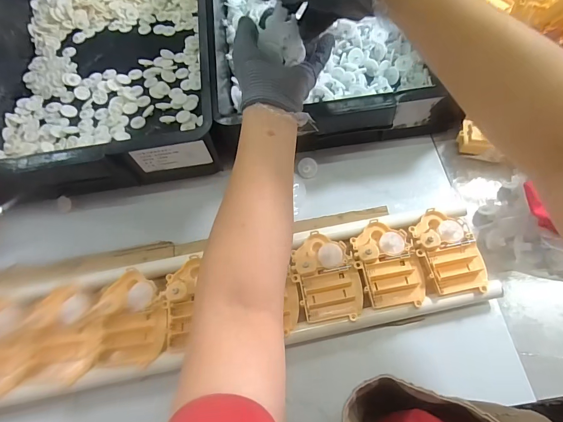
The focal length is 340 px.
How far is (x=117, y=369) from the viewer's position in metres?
0.366

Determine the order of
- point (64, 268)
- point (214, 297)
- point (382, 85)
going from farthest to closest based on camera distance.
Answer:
point (382, 85), point (64, 268), point (214, 297)

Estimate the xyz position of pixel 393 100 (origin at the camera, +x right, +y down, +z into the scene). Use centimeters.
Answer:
(13.3, -13.0, 39.6)

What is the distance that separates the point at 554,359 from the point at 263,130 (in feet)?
1.279

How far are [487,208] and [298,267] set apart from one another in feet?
0.833

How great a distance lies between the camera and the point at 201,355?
0.787 ft

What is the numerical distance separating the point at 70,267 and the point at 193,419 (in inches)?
12.81

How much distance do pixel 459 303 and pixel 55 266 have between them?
490mm

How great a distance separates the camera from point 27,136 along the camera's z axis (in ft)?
1.746

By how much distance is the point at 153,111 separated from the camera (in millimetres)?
547

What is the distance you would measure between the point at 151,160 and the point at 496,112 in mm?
377

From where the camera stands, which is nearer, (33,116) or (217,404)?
(217,404)

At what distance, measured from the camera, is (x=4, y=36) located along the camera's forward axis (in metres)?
0.568

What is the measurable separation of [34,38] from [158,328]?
582 millimetres

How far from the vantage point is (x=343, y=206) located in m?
0.459

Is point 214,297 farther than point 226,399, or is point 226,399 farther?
point 214,297

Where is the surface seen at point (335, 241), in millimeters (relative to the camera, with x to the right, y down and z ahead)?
(65, 36, 400)

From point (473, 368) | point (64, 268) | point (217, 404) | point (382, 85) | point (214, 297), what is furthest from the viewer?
point (382, 85)

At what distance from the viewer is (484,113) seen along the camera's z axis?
0.873ft

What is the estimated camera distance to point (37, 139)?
1.741 feet

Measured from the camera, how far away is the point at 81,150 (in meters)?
0.391

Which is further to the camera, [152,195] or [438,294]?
[152,195]

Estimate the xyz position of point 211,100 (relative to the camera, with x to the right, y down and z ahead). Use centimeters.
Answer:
(-8.2, -13.3, 41.6)
